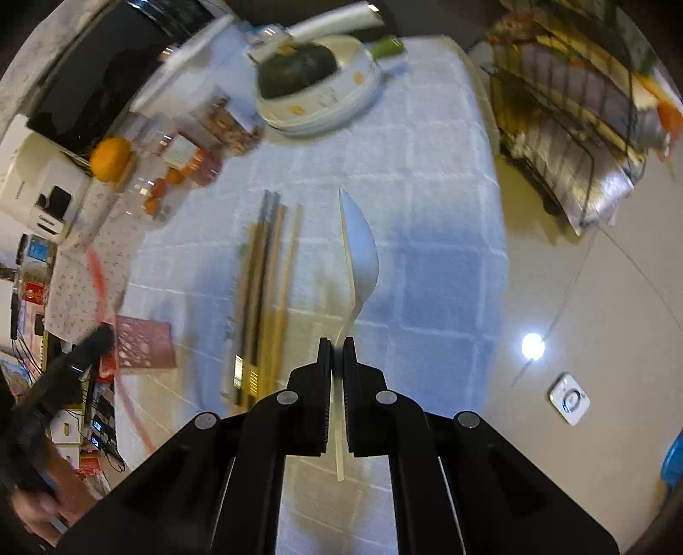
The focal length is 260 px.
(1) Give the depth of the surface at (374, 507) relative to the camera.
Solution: 17.1 cm.
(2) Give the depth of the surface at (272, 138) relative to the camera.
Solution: 33.3 cm.
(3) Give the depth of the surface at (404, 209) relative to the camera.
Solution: 23.0 cm.
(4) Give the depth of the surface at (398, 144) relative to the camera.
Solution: 24.8 cm.
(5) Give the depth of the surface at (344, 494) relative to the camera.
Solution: 18.5 cm.
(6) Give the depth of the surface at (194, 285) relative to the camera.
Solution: 32.0 cm.
